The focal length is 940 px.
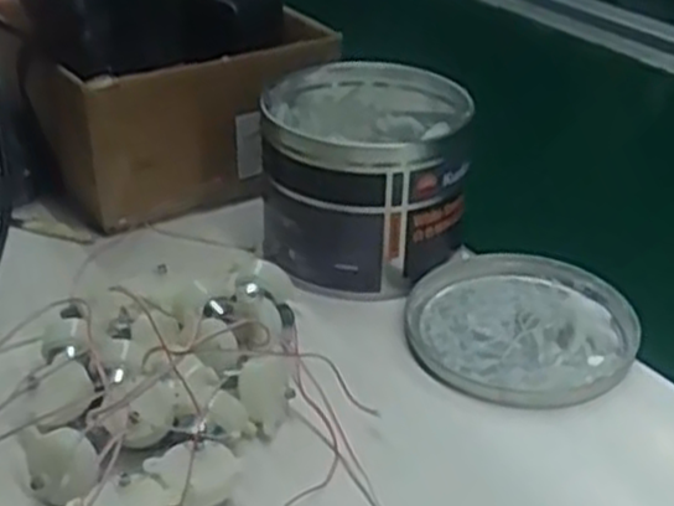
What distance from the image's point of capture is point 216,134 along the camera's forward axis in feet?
2.077

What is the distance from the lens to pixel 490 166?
4.045ft

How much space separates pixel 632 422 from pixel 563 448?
43 millimetres

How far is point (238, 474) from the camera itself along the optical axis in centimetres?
41.4

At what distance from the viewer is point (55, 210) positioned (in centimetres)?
63.8

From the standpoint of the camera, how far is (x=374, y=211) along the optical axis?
0.539 meters

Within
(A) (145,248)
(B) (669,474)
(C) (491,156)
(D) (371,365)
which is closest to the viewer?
(B) (669,474)

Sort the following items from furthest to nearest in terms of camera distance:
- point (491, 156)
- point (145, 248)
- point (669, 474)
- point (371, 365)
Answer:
point (491, 156)
point (145, 248)
point (371, 365)
point (669, 474)

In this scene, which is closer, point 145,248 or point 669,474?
point 669,474

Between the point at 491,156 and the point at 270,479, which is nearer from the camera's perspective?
the point at 270,479

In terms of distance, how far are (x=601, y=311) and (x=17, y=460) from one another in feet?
1.048

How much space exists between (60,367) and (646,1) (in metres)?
1.091

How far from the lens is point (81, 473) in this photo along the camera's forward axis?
39.9 cm

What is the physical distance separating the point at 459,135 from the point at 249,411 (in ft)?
0.658

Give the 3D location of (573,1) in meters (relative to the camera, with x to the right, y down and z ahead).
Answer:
(0.289, -0.307, 1.140)

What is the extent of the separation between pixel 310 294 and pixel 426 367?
0.311 ft

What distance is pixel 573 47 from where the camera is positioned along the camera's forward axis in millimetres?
1162

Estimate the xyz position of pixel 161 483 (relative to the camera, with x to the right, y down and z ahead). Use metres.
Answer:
(-0.075, 0.099, 0.407)

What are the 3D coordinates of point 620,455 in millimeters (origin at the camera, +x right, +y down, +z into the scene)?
(135, 97, 443)

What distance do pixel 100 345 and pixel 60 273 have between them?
115 millimetres

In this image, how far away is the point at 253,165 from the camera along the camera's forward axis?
2.168 feet

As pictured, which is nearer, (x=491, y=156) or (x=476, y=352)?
(x=476, y=352)

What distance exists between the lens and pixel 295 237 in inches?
22.64
